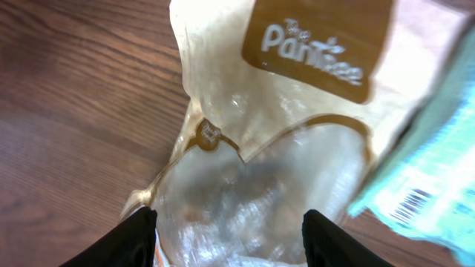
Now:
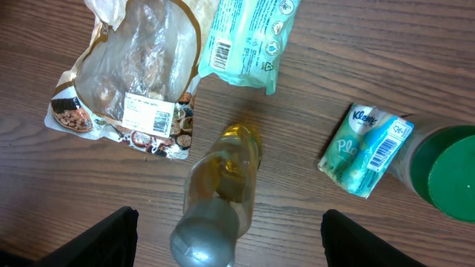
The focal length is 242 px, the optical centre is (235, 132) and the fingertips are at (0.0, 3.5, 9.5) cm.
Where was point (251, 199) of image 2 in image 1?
out of view
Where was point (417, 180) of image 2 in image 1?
out of view
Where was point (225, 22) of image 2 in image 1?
[437, 164]
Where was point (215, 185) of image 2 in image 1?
out of view
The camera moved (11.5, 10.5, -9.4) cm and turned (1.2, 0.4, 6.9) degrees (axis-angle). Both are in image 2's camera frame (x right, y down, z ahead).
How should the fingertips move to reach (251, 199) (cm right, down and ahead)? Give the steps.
In image 1: out of view, so can't triangulate
Estimated depth ≈ 14.8 cm
Right of the camera = (x - centre x) * depth / focal length = (251 - 235) * 14.8 / 242 = 1.0 cm
Down from the camera = (y - centre y) * depth / focal length = (199 - 132) * 14.8 / 242 = 4.1 cm
From the fingertips = (right, down, depth) - fingertips = (1.0, 4.1, 14.8) - (0.0, 3.5, 9.5) = (1.0, 0.6, 5.3) cm
Between the fingers? no
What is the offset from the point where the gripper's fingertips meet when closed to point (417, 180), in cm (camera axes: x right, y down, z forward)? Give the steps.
In image 1: out of view, so can't triangulate
Estimated depth ≈ 17.8 cm
Right of the camera ≈ 13.6 cm
Down from the camera ≈ 3.6 cm
From the fingertips = (right, down, depth) - fingertips = (13.6, 3.6, 17.8) - (0.0, 3.5, 9.5) = (13.6, 0.1, 8.3) cm
Between the fingers? no
